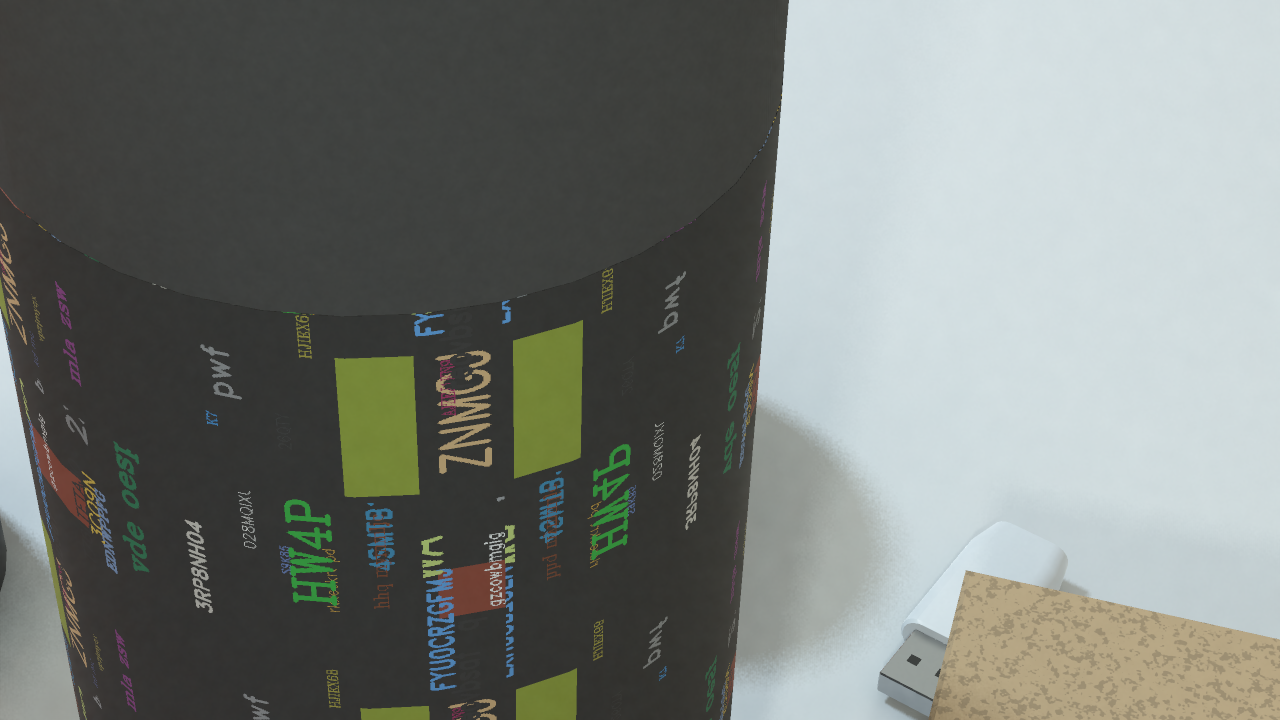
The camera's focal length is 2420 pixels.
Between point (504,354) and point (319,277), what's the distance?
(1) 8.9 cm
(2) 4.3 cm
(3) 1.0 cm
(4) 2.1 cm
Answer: 4
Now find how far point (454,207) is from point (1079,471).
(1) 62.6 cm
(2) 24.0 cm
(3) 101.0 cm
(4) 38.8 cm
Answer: 2
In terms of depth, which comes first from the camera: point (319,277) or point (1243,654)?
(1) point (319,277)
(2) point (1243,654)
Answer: 1
